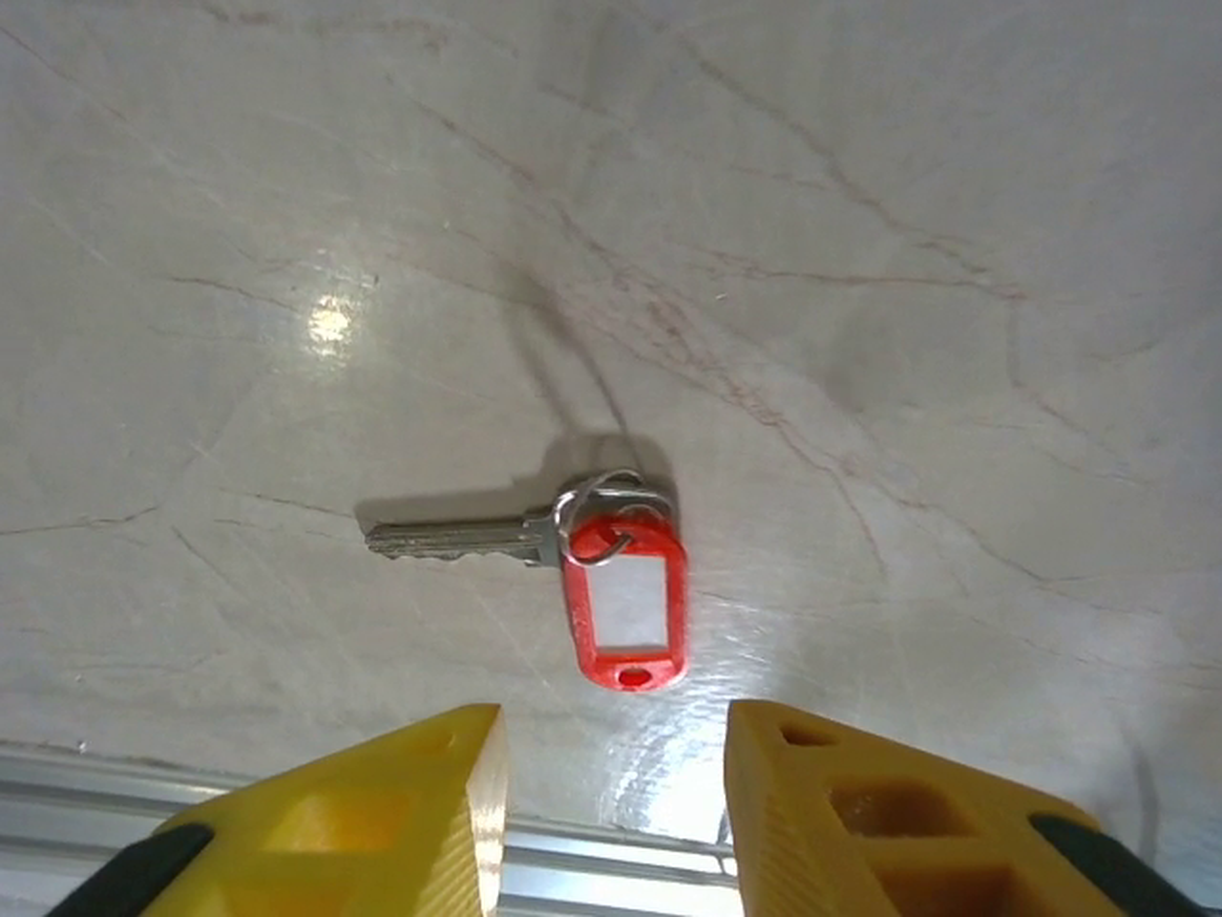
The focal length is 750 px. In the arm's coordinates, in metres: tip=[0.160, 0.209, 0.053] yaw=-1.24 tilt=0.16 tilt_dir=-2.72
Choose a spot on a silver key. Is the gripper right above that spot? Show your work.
Silver key: pixel (531, 535)
Where the gripper would land: (608, 528)
Error right in the picture ≈ -0.014 m
Error up in the picture ≈ -0.005 m
Picture right, in the arm's axes = (cos(yaw), sin(yaw)) = (cos(-1.24), sin(-1.24)) = (0.325, -0.946)
Picture up, in the arm's axes = (-sin(yaw), cos(yaw)) = (0.946, 0.325)
Move = error right × picture right + error up × picture up = -0.014 × (0.325, -0.946) + (-0.005) × (0.946, 0.325) = (-0.009, 0.012) m
Goal = tip + move = (0.160, 0.209) + (-0.009, 0.012) = (0.151, 0.221) m
Length of the move = √((-0.009)² + 0.012²) = 0.015 m
Lined up (within 0.02 m)? 0.015 < 0.02, so yes
